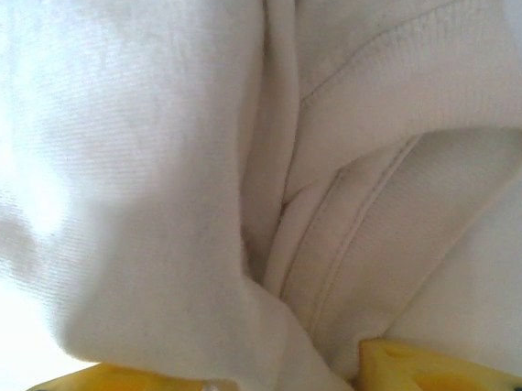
shift to point the fingers at the cloth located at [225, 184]: 1 cm left, 5 cm up
